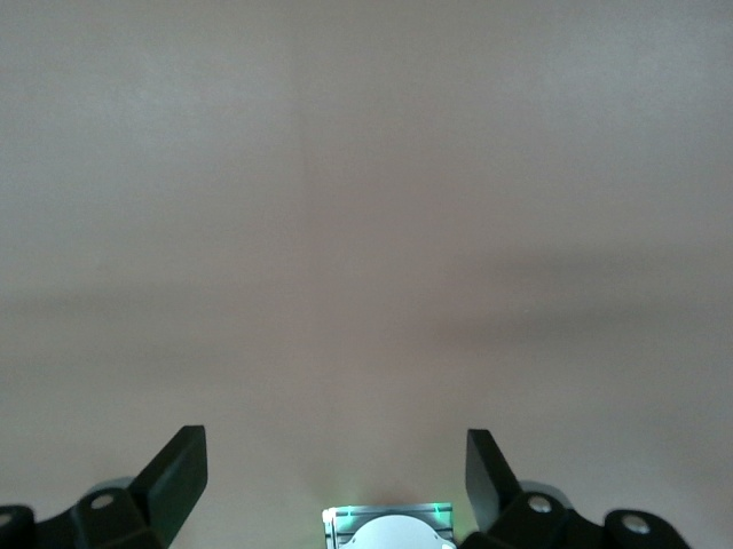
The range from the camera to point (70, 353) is 59.8cm.
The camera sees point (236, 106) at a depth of 51.6cm.
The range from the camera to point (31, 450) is 63.6cm.
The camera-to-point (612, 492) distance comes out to 65.3cm.
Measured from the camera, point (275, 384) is 60.9cm away.
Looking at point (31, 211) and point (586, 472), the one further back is point (586, 472).
